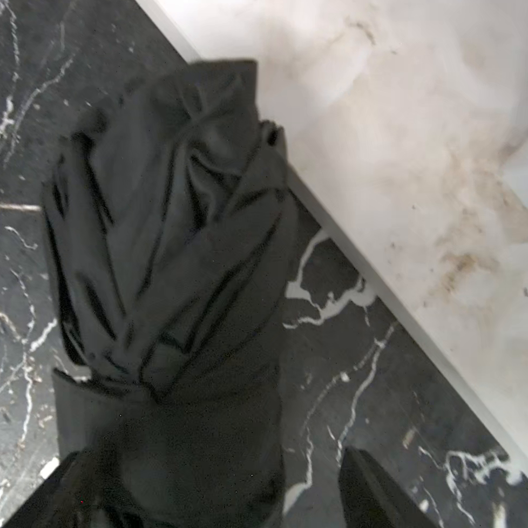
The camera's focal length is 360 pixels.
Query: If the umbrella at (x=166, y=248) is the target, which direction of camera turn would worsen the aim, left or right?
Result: Right
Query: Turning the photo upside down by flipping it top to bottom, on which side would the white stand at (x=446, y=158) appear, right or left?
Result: Right
